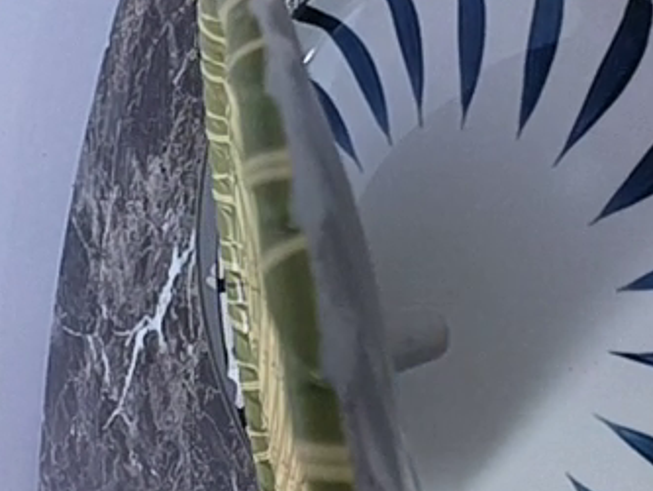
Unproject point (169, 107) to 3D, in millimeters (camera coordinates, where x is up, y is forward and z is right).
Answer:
(68, 322, -78)

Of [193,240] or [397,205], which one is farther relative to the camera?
[193,240]

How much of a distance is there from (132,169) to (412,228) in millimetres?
233

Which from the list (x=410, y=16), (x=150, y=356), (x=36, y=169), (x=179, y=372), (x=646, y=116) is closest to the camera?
(x=646, y=116)

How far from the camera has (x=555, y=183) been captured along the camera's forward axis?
140 mm

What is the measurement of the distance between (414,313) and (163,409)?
0.781 ft

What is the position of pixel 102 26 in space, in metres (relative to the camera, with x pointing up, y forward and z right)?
(0.142, 0.410, -0.149)

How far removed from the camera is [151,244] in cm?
35.0

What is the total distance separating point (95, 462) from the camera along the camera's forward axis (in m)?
0.480

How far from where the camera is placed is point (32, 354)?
0.575 meters

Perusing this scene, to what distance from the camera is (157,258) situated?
345 mm

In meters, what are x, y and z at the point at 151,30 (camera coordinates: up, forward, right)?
(0.111, 0.334, -0.093)

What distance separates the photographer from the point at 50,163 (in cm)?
46.0

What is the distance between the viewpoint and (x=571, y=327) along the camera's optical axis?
0.457 ft

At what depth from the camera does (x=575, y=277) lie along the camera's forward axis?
0.453 feet

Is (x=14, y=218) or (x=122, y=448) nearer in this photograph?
(x=122, y=448)

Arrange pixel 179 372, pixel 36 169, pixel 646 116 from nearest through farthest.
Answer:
pixel 646 116 < pixel 179 372 < pixel 36 169

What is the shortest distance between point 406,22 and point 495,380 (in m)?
0.092

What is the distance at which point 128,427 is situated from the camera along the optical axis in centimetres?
41.1

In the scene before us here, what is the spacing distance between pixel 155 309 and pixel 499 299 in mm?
241

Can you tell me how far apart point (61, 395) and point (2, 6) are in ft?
1.025

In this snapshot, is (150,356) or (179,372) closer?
(179,372)

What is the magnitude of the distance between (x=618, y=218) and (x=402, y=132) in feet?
0.206
